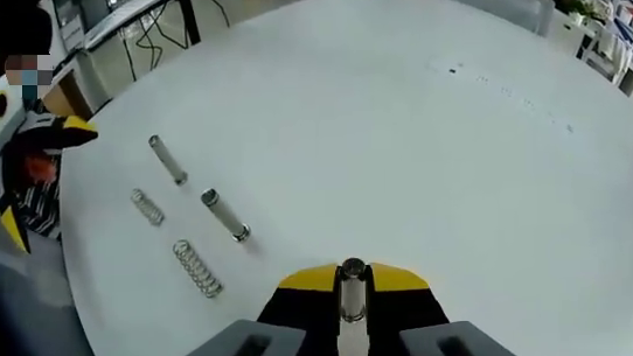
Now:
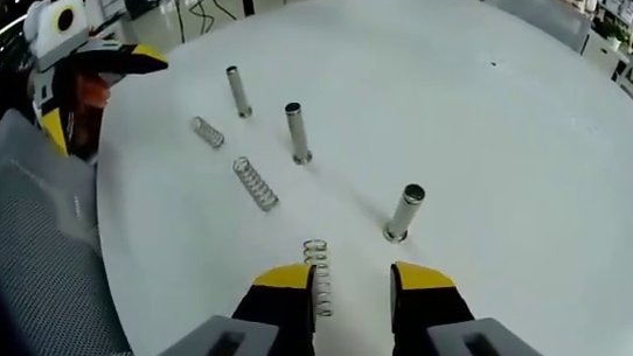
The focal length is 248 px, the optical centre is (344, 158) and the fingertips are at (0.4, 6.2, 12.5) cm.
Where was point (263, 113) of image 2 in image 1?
[202, 173]
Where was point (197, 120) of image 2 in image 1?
[137, 193]
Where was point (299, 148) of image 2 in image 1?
[234, 228]
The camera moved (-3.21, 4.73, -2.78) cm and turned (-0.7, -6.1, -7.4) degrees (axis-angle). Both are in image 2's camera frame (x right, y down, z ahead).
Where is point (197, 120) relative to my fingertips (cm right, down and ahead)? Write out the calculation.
In image 1: (137, 193)
Lens distortion: too large to triangulate
Depth ~ 24.0 cm
Right of the camera ~ -16.4 cm
Down from the camera ~ -4.2 cm
From the fingertips = (right, down, depth) - fingertips = (-16.4, -4.2, 24.0) - (0.4, 6.2, 12.5) = (-16.8, -10.4, 11.5) cm
Is that point where the fingertips would close? no
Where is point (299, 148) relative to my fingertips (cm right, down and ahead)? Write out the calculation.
In image 1: (234, 228)
Lens distortion: too large to triangulate
Depth ~ 19.9 cm
Right of the camera = (x - centre x) * depth / focal length = (299 - 344) * 19.9 / 248 = -3.6 cm
Down from the camera = (y - centre y) * depth / focal length = (148 - 158) * 19.9 / 248 = -0.8 cm
From the fingertips = (right, down, depth) - fingertips = (-3.6, -0.8, 19.9) - (0.4, 6.2, 12.5) = (-4.0, -7.0, 7.4) cm
Is that point where the fingertips would close? no
